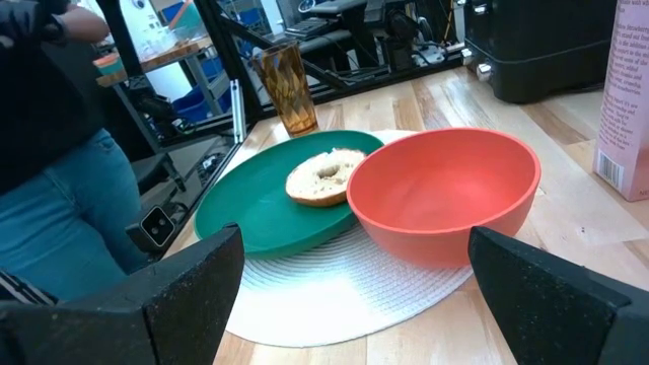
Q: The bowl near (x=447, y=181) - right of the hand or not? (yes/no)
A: yes
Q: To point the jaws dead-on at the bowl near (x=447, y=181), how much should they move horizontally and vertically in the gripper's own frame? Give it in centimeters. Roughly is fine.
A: 11 centimeters right and 6 centimeters down
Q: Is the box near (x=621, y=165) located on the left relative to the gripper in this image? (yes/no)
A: no
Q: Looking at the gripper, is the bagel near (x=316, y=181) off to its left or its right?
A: left
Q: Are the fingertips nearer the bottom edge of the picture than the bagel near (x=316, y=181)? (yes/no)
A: yes
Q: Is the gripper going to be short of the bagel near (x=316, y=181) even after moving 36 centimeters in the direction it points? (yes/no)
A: no
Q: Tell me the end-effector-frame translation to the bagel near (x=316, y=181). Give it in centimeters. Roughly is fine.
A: 2 centimeters left, 8 centimeters down and 28 centimeters forward
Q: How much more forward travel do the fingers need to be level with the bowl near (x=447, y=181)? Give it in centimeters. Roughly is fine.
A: 22 centimeters
